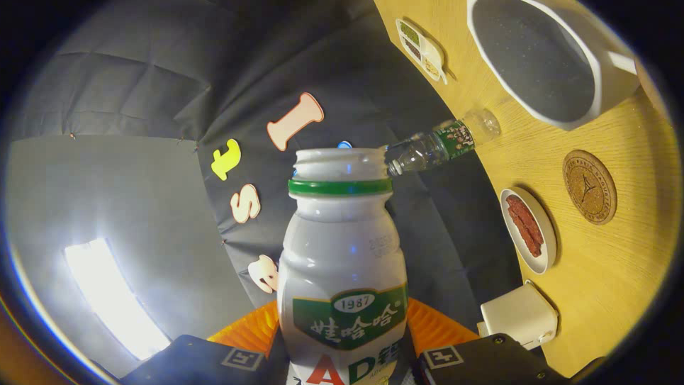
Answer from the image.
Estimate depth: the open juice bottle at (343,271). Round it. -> 7 centimeters.
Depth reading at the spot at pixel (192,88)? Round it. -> 73 centimeters.
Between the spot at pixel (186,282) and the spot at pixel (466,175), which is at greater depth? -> The spot at pixel (186,282).
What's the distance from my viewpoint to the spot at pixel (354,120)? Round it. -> 80 centimeters.
